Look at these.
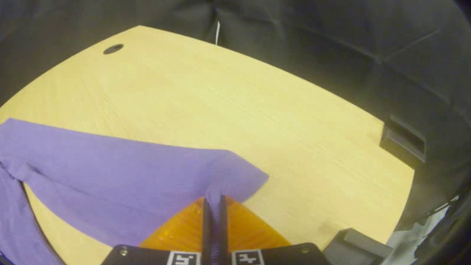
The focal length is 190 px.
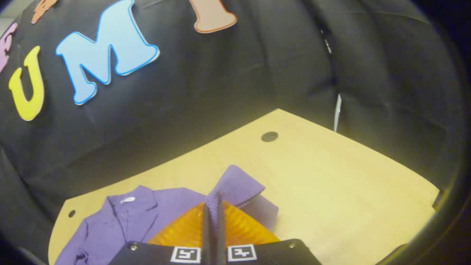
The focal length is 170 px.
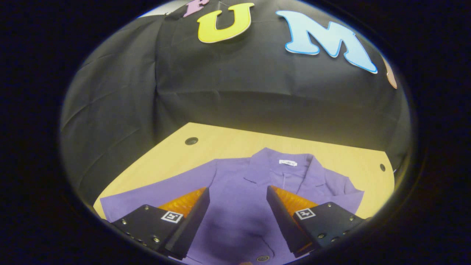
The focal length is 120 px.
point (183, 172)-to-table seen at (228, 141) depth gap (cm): 12.8
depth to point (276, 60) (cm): 29.6
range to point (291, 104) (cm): 35.6
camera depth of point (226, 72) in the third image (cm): 39.1
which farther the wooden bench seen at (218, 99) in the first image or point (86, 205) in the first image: wooden bench seen at (218, 99) in the first image
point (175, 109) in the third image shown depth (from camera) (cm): 61.6
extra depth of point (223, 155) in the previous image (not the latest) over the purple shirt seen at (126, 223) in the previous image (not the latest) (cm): 19.6
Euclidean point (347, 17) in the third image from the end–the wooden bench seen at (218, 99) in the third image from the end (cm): 38.7
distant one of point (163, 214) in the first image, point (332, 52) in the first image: point (332, 52) in the first image
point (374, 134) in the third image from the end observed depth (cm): 21.4
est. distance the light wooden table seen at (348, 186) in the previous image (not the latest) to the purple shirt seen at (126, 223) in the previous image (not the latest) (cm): 53.0
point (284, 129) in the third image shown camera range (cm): 41.6
